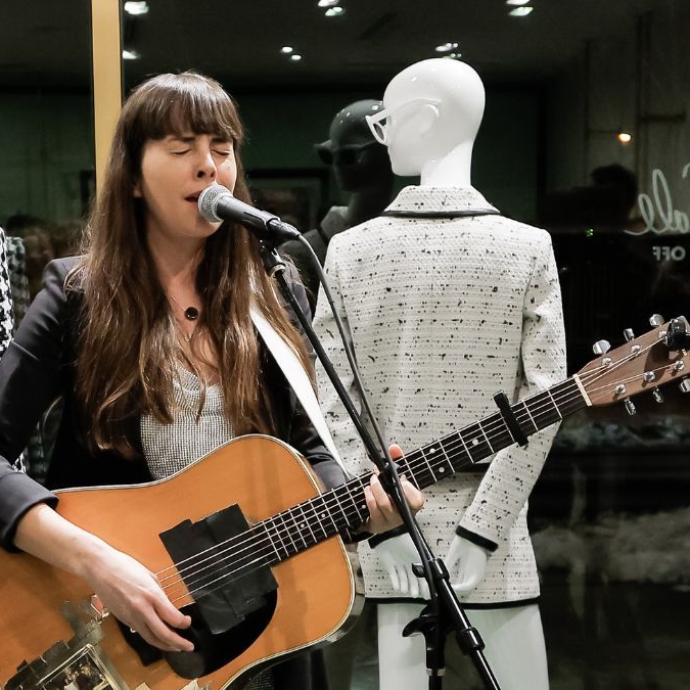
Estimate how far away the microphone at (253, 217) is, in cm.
135.4
